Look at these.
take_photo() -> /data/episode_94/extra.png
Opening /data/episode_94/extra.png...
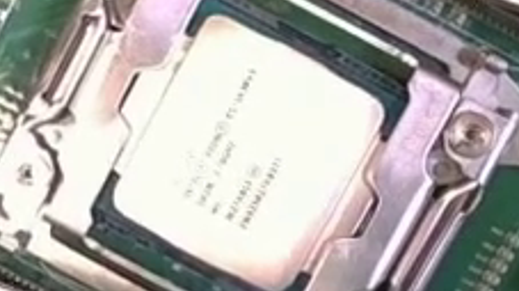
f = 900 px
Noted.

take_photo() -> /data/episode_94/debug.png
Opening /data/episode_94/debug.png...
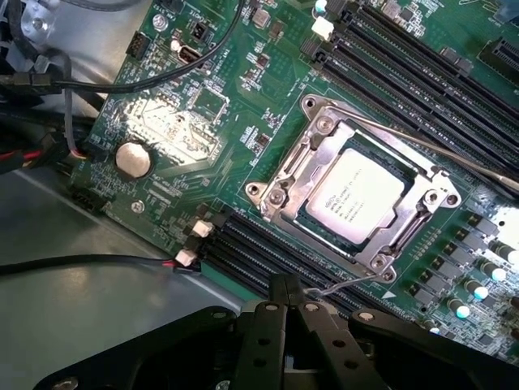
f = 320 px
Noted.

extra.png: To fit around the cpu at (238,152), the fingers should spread 37 mm.
